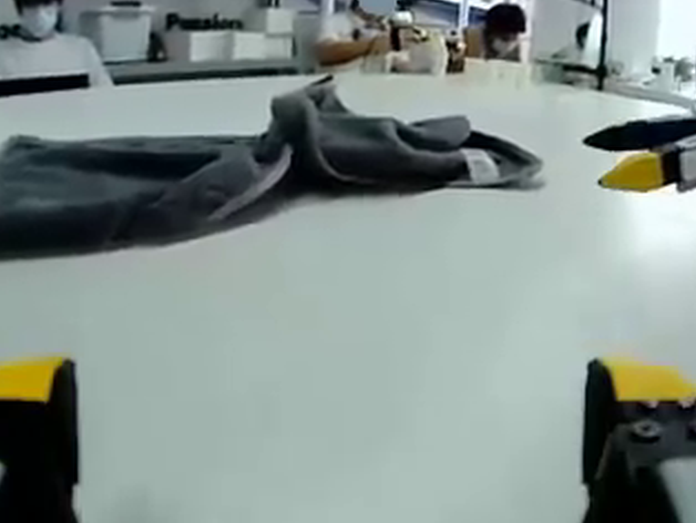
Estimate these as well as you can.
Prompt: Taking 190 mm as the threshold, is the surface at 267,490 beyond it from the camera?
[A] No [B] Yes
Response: A

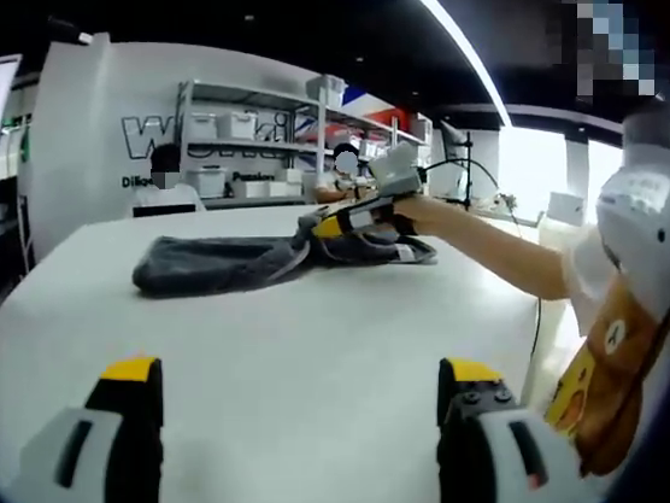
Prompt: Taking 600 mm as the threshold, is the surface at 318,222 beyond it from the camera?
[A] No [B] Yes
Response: A

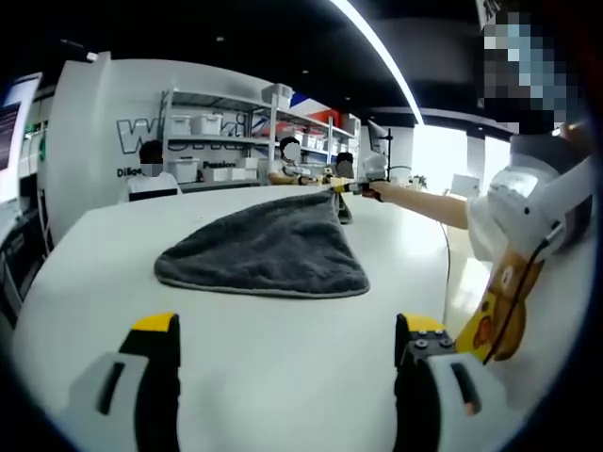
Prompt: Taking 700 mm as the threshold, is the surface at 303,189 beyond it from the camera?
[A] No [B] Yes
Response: B

